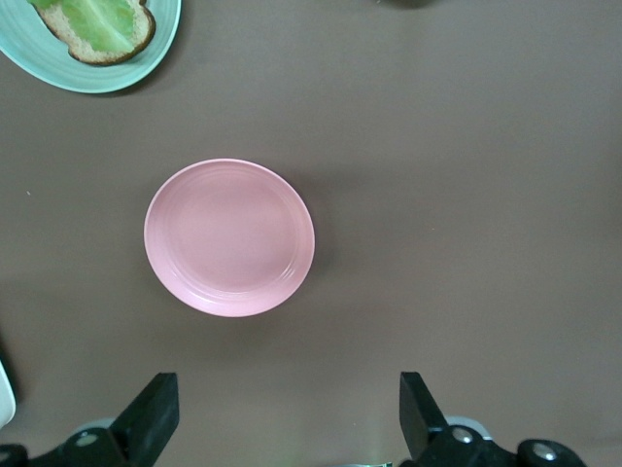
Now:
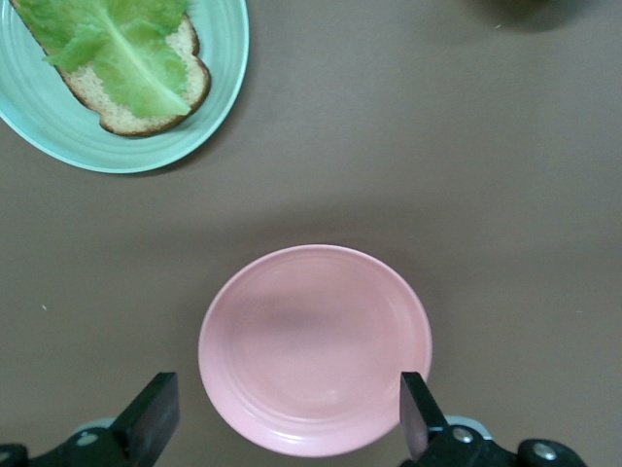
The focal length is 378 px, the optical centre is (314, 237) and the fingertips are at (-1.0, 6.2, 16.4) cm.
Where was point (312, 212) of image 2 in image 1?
[232, 135]
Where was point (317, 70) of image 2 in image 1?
[238, 24]
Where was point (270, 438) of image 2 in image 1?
[197, 301]
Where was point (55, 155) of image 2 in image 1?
[34, 73]
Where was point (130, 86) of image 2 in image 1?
[90, 25]
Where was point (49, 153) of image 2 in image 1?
[29, 71]
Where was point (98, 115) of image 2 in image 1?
[67, 45]
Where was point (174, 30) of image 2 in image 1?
out of view
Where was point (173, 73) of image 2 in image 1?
[123, 18]
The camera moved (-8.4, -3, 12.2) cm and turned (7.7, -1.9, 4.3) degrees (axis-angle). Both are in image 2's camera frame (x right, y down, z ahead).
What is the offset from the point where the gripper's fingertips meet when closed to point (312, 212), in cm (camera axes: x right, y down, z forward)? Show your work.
In image 1: (232, 135)
Lens distortion: small
Without the rotation = (232, 135) rotated by (-7.7, 1.9, -4.3) degrees = (242, 194)
Parallax in x = 242 − 312 = -70 px
Pixels from centre = 242 − 314 = -72 px
Depth = (focal length × move right − pixels from centre × move ahead) ÷ parallax = (378 × (-8.4) − (-72) × 12.2) ÷ (-70) = (-3175.2 − (-878.4)) ÷ (-70) = -2296.8 ÷ (-70) = 32.8 cm
Right of the camera = (x − centre x) × depth ÷ focal length = (312 − 314) × 32.8 ÷ 378 = -0.2 cm
Down from the camera = (y − centre y) × depth ÷ focal length = (212 − 237) × 32.8 ÷ 378 = -2.2 cm
Offset = (right, down, depth) − fingertips = (-0.2, -2.2, 32.8) − (-1.0, 6.2, 16.4) = (0.8, -8.4, 16.4) cm
Between the fingers? no
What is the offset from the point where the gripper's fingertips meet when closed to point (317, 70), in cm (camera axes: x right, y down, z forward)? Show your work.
In image 1: (238, 24)
Lens distortion: small
Without the rotation = (238, 24) rotated by (-7.7, 1.9, -4.3) degrees = (242, 93)
Parallax in x = 242 − 317 = -75 px
Pixels from centre = 242 − 314 = -72 px
Depth = (focal length × move right − pixels from centre × move ahead) ÷ parallax = (378 × (-8.4) − (-72) × 12.2) ÷ (-75) = (-3175.2 − (-878.4)) ÷ (-75) = -2296.8 ÷ (-75) = 30.6 cm
Right of the camera = (x − centre x) × depth ÷ focal length = (317 − 314) × 30.6 ÷ 378 = 0.2 cm
Down from the camera = (y − centre y) × depth ÷ focal length = (70 − 237) × 30.6 ÷ 378 = -13.5 cm
Offset = (right, down, depth) − fingertips = (0.2, -13.5, 30.6) − (-1.0, 6.2, 16.4) = (1.2, -19.7, 14.2) cm
Between the fingers? no
